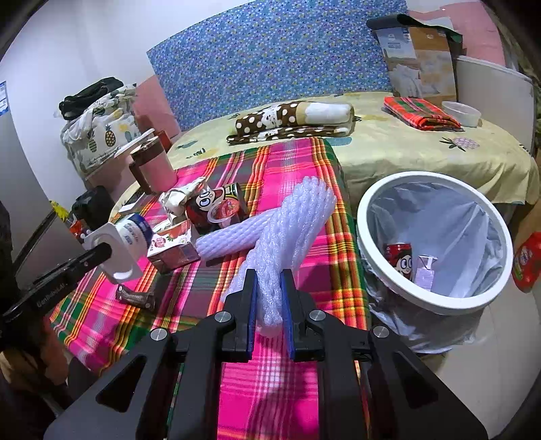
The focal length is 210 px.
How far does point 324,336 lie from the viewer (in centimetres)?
6.6

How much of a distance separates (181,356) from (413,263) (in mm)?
354

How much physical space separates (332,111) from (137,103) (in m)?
1.589

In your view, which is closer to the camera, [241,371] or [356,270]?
[241,371]

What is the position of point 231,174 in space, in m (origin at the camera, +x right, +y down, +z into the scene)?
(-0.072, -0.110, 0.442)

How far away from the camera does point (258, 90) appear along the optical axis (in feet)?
4.003

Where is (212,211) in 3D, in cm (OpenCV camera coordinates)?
(-7.0, -1.8, 27.7)

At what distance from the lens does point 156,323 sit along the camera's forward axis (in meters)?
0.205

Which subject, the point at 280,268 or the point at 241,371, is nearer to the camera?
the point at 280,268

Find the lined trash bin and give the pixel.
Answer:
(372, 237)

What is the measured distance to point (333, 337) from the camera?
65 mm

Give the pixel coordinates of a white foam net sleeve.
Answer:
[284,230]

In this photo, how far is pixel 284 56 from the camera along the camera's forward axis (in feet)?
3.360

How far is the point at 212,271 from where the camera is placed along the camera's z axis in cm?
24.8

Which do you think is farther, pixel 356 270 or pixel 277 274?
pixel 356 270

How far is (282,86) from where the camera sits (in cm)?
117.8

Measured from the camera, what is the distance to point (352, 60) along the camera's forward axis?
3.117ft

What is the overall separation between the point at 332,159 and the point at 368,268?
0.843ft

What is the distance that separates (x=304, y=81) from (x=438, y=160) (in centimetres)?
107.3
